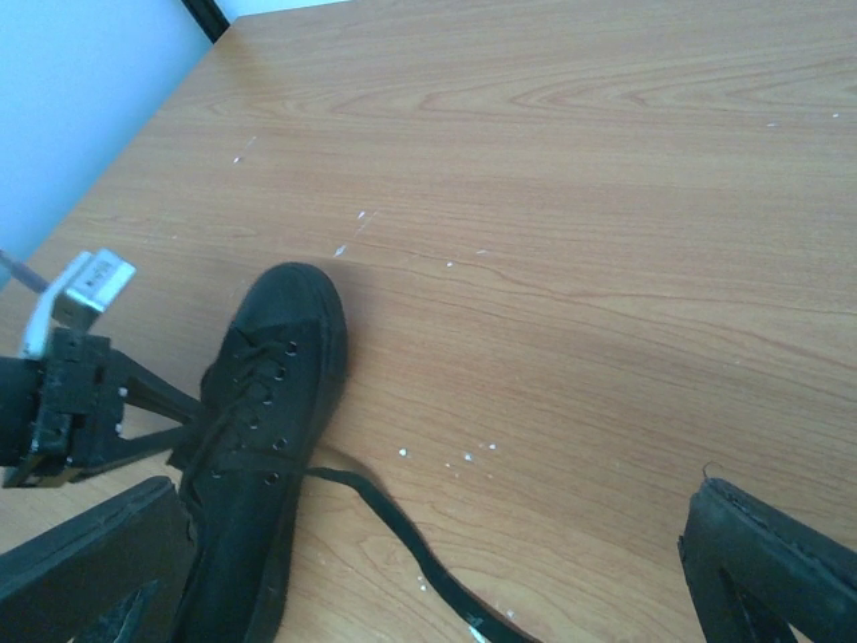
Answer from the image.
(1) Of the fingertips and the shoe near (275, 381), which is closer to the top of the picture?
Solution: the shoe near (275, 381)
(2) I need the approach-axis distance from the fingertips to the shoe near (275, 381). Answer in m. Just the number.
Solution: 0.203
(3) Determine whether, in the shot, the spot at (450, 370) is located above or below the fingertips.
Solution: above
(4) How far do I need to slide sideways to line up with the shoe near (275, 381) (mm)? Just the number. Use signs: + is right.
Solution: -100
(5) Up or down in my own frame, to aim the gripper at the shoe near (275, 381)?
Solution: down
